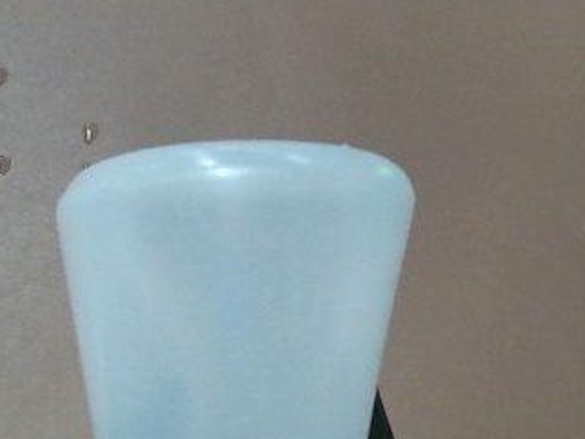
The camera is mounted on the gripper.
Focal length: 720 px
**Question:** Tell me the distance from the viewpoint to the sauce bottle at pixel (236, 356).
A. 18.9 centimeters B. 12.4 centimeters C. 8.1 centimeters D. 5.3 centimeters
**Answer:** B

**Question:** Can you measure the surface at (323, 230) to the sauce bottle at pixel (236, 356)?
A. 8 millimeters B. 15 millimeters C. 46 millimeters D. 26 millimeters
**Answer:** D

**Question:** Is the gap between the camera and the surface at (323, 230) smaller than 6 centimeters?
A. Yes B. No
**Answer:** B

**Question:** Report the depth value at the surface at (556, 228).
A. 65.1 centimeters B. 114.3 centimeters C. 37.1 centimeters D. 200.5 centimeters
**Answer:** C

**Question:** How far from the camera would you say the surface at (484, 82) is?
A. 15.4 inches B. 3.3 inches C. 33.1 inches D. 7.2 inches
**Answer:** A

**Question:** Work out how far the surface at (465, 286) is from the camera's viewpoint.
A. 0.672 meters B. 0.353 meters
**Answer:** B

